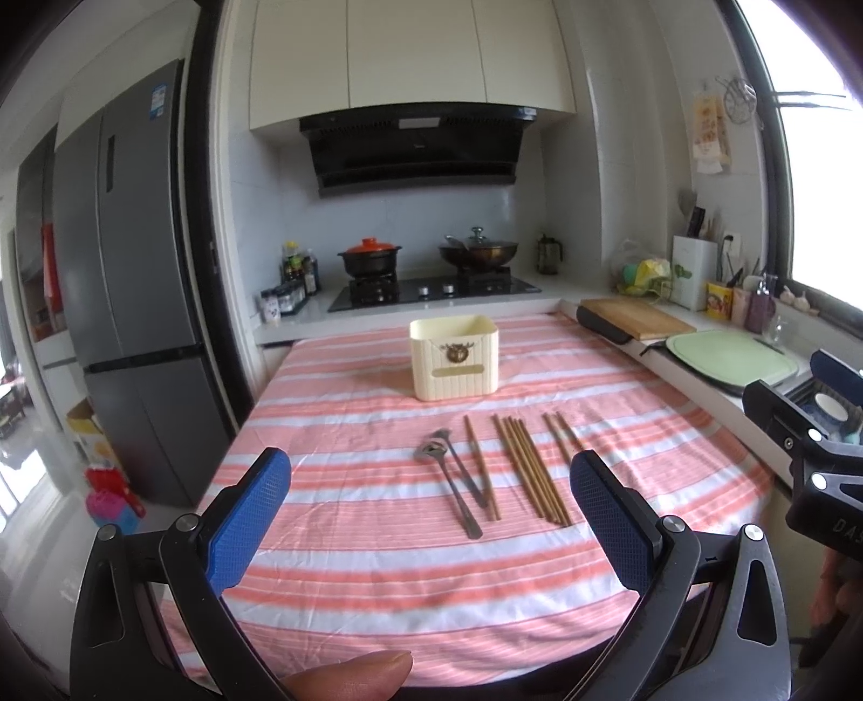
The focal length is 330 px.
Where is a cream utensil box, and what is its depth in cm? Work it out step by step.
Pixel: (453, 351)
Opposite edges: (411, 361), (498, 353)
Apparent size = √((498 − 411)² + (361 − 353)²) = 87 px
Actual size ≈ 16.0 cm
Depth = focal length × actual size / apparent size = 330 × 16.0 / 87 = 60.7 cm
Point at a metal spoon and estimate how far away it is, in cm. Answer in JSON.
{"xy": [436, 451], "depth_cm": 48.6}
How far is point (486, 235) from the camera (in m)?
1.51
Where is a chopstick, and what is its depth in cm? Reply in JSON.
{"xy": [472, 437], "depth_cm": 51.6}
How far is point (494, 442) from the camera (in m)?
0.50
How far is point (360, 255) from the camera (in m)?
1.17
